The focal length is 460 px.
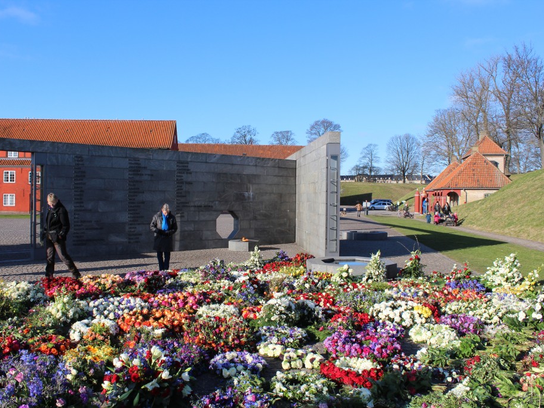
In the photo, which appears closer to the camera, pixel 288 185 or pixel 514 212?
pixel 288 185

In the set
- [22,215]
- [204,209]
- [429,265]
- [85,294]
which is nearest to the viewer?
[85,294]

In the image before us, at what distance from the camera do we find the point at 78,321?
641 cm

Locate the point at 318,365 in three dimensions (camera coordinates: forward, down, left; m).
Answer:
(5.56, 1.94, -0.56)

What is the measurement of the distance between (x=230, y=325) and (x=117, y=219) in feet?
31.0

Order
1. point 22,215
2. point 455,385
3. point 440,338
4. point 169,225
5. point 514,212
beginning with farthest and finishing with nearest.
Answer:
point 22,215, point 514,212, point 169,225, point 440,338, point 455,385

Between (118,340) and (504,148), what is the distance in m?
61.9

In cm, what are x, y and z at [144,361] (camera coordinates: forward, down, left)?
(466, 159, 130)

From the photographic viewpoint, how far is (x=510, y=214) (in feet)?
92.3

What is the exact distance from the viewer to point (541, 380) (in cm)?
469

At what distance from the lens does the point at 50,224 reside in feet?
30.9

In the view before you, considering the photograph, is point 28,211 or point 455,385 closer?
point 455,385

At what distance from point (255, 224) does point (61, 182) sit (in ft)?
24.5

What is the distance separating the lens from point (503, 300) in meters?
7.74

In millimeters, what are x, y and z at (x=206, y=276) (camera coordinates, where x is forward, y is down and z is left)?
(9481, 1487, 1353)

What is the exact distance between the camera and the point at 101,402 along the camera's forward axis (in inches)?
176

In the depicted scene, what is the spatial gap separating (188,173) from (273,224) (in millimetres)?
4405

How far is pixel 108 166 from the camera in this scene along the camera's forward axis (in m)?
14.5

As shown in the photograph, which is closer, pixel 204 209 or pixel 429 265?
pixel 429 265

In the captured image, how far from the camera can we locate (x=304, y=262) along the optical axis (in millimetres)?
11567

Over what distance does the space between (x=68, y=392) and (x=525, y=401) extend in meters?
4.24

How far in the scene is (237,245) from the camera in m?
16.0

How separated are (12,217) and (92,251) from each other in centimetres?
2864
